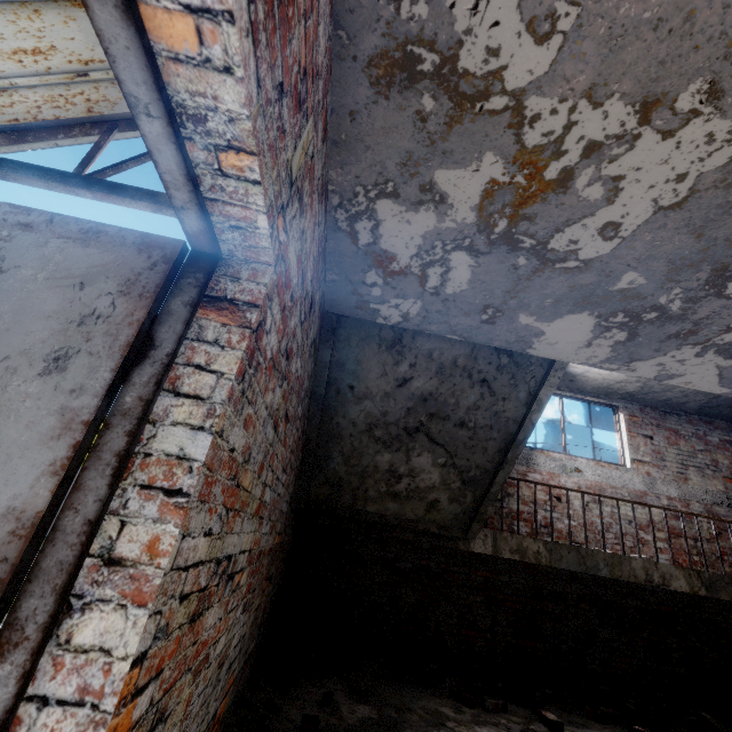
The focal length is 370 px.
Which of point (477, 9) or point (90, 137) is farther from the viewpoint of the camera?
point (90, 137)

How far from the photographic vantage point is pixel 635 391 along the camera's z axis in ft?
25.1

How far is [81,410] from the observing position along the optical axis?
1.03 meters

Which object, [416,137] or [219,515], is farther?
[416,137]

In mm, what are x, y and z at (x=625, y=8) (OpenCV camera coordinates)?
(943, -1301, 1332)

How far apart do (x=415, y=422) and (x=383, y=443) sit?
1.55 feet

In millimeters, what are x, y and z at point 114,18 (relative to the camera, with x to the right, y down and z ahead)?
(-508, -702, 740)

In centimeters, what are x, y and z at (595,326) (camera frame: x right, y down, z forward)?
(187, -32, 298)

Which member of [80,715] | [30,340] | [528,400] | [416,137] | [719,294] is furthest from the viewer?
[528,400]

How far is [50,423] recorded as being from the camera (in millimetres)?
1002

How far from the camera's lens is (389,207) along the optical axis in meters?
2.28

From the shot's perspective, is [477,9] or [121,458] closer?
[121,458]

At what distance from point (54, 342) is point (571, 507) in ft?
26.5

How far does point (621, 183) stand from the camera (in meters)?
1.90

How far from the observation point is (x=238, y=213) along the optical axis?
3.91ft

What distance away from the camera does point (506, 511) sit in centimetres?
679

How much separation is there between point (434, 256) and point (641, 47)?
139 centimetres

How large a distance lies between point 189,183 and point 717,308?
132 inches

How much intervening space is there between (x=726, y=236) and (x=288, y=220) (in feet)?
7.96

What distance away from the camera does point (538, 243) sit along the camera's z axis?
7.64 ft

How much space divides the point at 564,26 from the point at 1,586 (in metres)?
2.48

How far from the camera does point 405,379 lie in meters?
3.84

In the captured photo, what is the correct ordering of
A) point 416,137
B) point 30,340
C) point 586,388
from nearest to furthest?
point 30,340 < point 416,137 < point 586,388
